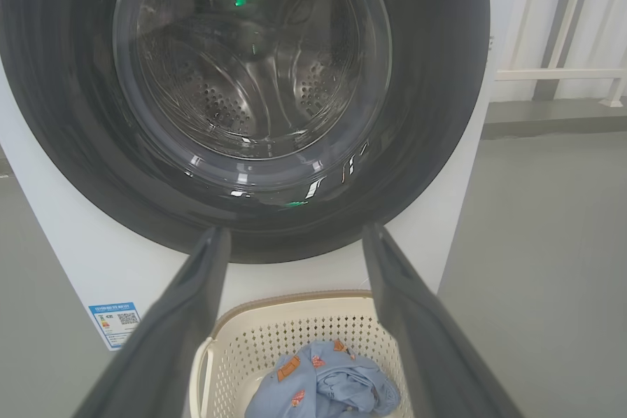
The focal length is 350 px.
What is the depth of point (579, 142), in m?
1.19
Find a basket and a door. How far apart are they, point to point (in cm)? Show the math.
Basket: pixel (278, 326), depth: about 50.4 cm
Door: pixel (68, 138), depth: about 33.9 cm
Gap in the image plane: about 32.4 cm
Depth gap = 50.4 - 33.9 = 16.5 cm
Total distance = sqrt(gap in the image plane^2 + depth gap^2) = sqrt(32.4^2 + 16.5^2) = 36.4 cm
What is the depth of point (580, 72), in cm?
130.2
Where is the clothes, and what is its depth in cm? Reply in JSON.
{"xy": [322, 390], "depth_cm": 40.4}
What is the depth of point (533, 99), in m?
1.45
